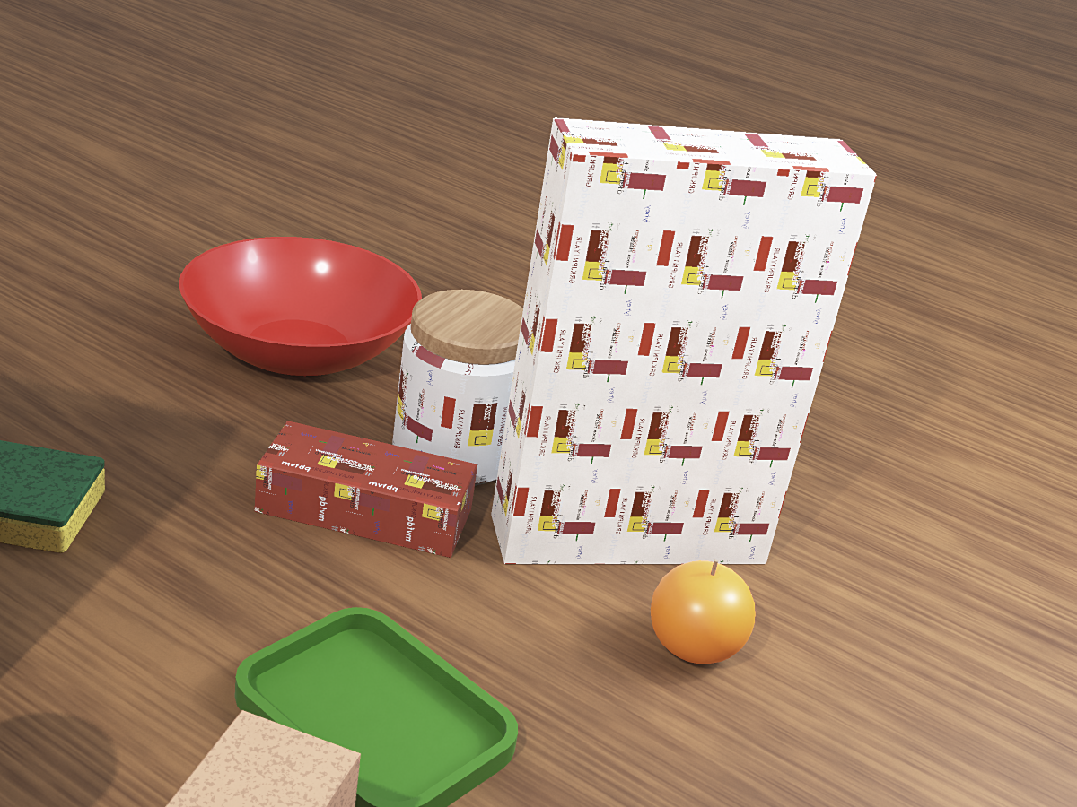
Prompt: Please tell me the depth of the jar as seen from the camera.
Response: It's about 0.908 m away.

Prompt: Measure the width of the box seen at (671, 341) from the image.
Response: I'd put it at 0.185 m.

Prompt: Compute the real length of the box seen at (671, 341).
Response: Somewhere around 0.282 m.

